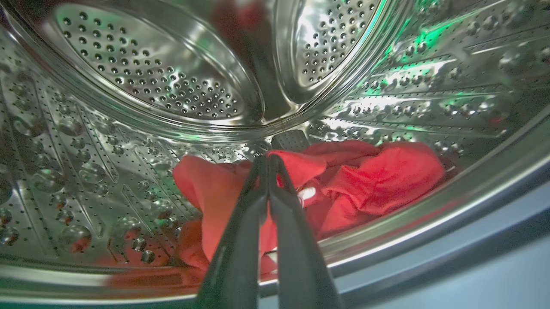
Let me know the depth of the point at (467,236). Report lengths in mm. That's 154 mm.
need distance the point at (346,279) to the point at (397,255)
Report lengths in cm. About 4.7 cm apart.
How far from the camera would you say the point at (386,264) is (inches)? About 6.9 in from the camera.
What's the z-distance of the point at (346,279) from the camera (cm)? Roughly 17.7 cm from the viewpoint.
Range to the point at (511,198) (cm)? I'd say 14.3 cm.
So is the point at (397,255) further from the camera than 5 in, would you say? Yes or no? Yes.
